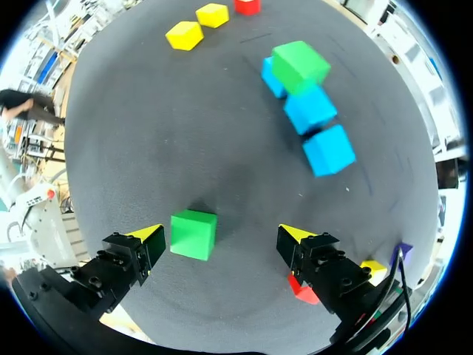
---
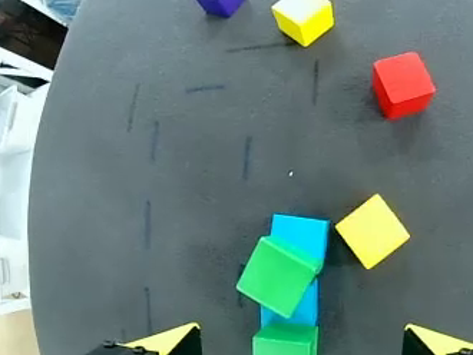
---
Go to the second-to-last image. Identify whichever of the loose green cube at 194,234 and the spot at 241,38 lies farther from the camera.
spot at 241,38

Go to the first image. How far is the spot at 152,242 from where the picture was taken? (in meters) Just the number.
0.081

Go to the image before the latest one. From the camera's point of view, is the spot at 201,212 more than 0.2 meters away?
Nope

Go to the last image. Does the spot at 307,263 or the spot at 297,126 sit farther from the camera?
spot at 297,126

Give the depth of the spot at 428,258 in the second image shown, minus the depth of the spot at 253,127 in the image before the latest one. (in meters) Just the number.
0.024

